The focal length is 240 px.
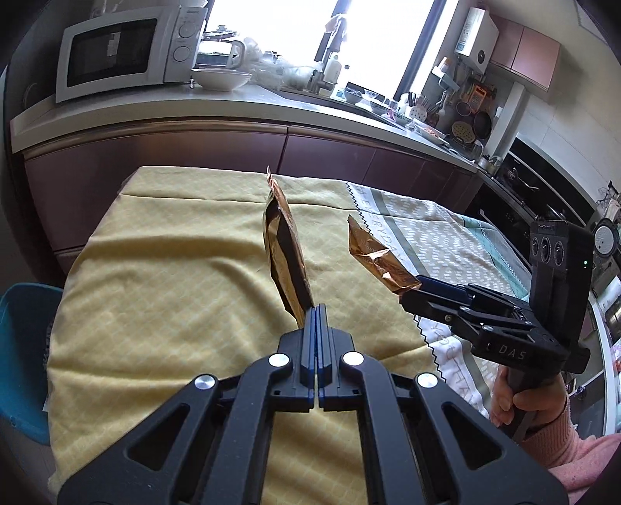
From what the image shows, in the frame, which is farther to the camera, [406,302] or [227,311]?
[227,311]

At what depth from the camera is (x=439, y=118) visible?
1.438 meters

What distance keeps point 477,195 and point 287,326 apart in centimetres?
164.6

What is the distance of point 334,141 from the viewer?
0.648 m

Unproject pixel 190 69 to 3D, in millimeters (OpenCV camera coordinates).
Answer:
(-346, -512, 461)

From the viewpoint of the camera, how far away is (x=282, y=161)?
2.029 feet

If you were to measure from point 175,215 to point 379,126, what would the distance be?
0.700m

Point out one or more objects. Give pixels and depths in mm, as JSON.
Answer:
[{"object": "flat wrapper", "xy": [285, 249], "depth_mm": 114}, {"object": "tablecloth", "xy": [175, 280], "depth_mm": 192}]

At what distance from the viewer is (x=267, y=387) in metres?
0.064

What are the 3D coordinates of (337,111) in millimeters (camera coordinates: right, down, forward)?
(78, -447, 669)

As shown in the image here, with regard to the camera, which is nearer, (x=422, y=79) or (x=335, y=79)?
(x=335, y=79)

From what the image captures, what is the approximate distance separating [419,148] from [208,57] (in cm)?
94.3

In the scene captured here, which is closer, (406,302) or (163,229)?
(406,302)

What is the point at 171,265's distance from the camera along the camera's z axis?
0.202 m

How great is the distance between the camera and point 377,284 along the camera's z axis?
27.6 cm

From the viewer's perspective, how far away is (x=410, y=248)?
36.0 centimetres

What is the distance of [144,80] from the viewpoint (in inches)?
15.34

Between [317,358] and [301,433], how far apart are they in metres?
0.103
